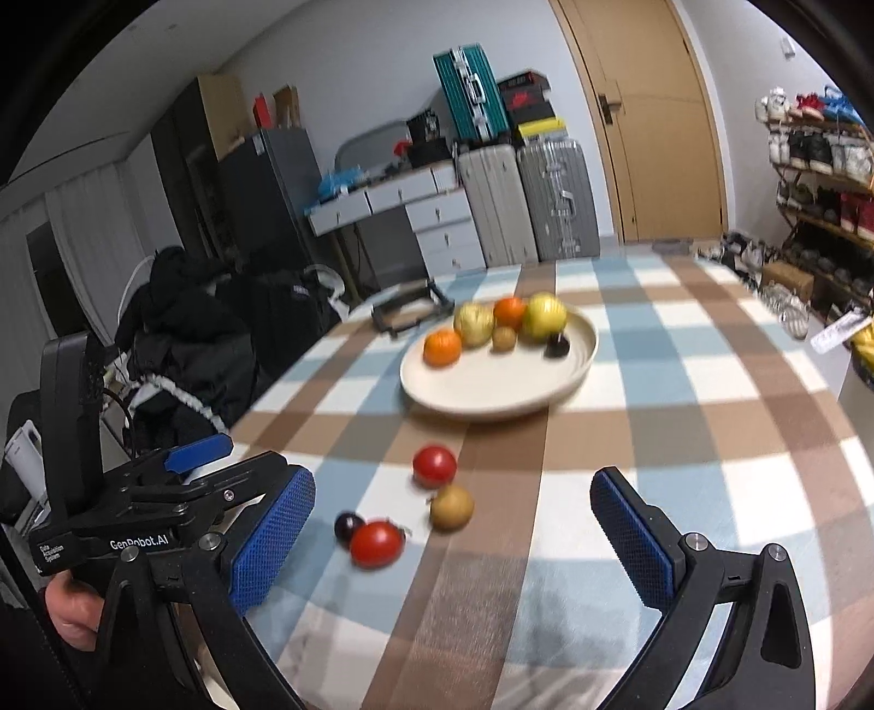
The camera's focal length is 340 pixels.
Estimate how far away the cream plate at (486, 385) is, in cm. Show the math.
True span ≈ 18.6 cm
Edge pixels: (400, 375), (591, 361)
Apparent span = √((591 − 400)² + (375 − 361)²) = 192 px
Distance = focal length × true span ÷ apparent span = 340 × 18.6 ÷ 192 = 32.9 cm
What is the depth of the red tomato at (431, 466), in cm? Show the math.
True span ≈ 3.1 cm
Edge pixels: (413, 466), (456, 466)
Apparent span = 456 − 413 = 43 px
Distance = focal length × true span ÷ apparent span = 340 × 3.1 ÷ 43 = 24.5 cm
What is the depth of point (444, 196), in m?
1.654
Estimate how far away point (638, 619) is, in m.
0.118
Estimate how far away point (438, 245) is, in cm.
184.3
